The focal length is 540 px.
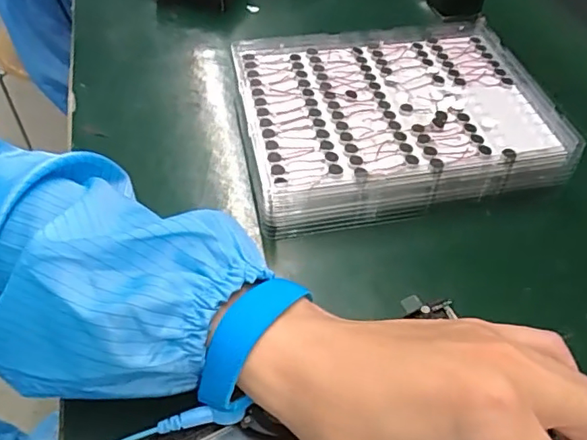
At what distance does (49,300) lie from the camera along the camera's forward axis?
8.83 inches

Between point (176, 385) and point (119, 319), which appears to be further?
point (176, 385)

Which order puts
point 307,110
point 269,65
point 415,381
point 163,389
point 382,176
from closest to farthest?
point 415,381 < point 163,389 < point 382,176 < point 307,110 < point 269,65

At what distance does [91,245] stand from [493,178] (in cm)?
25.3

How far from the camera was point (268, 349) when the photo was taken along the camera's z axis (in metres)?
0.218

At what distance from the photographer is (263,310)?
0.764 ft

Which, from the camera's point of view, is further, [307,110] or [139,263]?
[307,110]

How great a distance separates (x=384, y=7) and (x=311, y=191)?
13.23 inches

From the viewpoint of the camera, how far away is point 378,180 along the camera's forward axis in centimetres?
34.0

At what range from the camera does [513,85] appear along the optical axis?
0.403 meters

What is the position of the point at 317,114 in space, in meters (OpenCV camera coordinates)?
(0.017, -0.073, 0.377)

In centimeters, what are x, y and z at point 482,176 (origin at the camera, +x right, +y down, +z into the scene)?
(12.5, -2.9, 35.1)

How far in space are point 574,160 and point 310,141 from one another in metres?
0.175

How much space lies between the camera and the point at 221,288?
230 mm

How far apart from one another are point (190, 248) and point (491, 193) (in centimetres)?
21.6

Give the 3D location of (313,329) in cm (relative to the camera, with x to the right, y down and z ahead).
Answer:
(0.8, 4.6, 22.4)

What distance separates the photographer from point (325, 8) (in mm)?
586

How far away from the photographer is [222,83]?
0.453 metres

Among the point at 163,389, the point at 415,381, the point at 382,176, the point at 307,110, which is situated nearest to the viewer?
the point at 415,381

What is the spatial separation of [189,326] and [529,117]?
28.5 cm

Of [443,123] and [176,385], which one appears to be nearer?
[176,385]

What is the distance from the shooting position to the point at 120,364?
220 mm

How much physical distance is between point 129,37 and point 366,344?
43.5cm
